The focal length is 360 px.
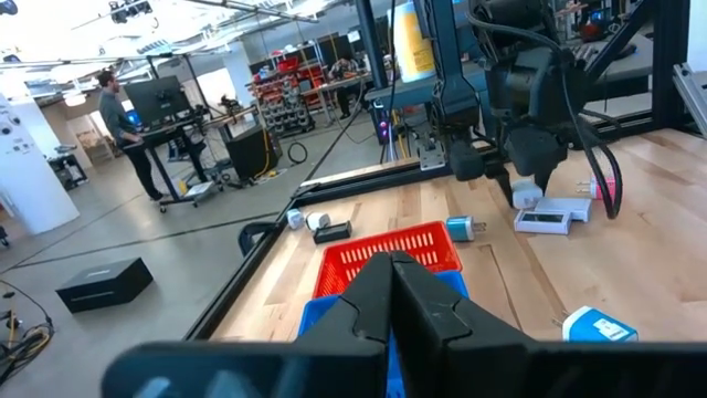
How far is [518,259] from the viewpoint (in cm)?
41.8

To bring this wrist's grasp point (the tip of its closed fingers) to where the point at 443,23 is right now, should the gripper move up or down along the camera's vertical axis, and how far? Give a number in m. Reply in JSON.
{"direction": "up", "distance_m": 0.317}

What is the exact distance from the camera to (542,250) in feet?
1.379

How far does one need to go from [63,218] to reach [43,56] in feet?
6.104

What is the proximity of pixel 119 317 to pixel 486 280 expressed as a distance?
248.7 centimetres

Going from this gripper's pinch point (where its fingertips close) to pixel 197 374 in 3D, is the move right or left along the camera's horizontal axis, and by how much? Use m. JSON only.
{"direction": "left", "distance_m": 0.026}

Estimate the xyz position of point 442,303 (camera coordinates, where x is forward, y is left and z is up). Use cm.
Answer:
(7.1, -1.7, -2.0)

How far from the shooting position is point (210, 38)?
14.325ft

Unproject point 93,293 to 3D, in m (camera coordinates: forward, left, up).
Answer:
(2.375, 1.767, -0.613)

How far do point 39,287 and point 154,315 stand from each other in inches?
64.62

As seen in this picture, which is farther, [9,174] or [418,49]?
[9,174]

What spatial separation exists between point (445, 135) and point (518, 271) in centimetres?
34.3

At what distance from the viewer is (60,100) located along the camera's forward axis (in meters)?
4.557

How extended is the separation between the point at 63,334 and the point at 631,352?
293.8 cm

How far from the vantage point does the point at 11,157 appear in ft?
12.083

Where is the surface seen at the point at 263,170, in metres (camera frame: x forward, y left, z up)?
(4.041, 1.051, 0.354)

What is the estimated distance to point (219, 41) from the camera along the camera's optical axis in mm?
4391

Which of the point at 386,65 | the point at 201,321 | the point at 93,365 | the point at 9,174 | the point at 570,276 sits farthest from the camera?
the point at 9,174

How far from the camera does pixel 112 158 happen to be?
5.050 m

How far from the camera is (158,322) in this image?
6.599ft

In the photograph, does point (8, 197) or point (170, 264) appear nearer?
point (170, 264)

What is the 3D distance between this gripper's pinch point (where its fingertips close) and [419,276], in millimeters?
25

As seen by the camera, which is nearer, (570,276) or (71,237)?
(570,276)

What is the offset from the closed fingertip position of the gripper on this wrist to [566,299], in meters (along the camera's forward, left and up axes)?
(0.232, -0.192, -0.074)

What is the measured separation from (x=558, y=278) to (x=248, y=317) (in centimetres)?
37.0

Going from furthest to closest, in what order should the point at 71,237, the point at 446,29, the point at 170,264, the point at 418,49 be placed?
the point at 71,237
the point at 170,264
the point at 418,49
the point at 446,29

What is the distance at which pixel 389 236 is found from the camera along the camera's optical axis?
0.441 m
